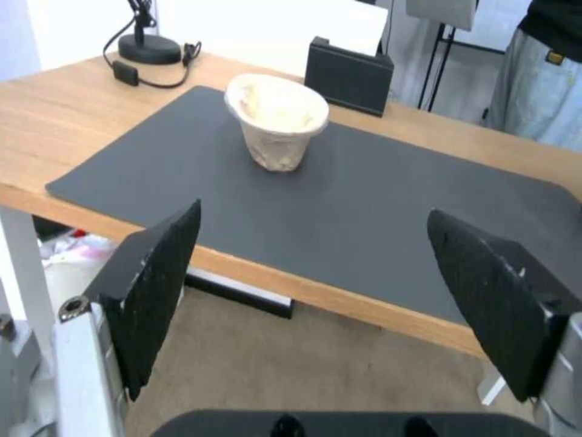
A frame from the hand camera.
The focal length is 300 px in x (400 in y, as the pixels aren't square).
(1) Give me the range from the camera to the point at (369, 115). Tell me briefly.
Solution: 0.728 m, roughly.
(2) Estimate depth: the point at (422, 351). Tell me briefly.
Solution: Looks like 1.504 m.
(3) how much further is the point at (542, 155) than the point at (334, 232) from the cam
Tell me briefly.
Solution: That's about 0.353 m.
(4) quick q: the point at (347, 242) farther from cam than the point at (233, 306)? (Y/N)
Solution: N
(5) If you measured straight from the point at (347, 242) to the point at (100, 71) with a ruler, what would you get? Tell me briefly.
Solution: Around 0.553 m.
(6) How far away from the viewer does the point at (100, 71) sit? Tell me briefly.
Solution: Depth: 0.580 m.
